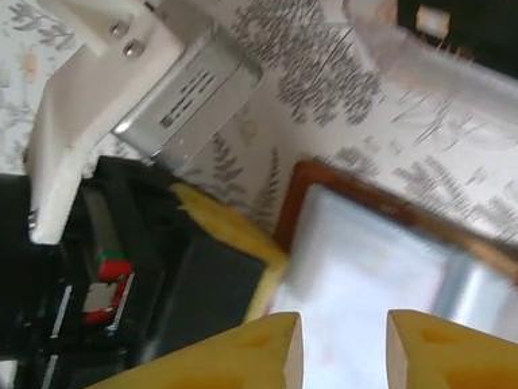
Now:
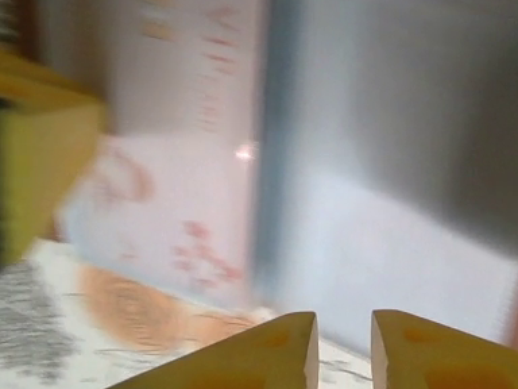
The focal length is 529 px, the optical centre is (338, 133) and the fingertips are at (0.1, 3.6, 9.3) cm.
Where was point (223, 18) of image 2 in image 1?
[412, 278]
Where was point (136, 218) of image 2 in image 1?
[320, 377]
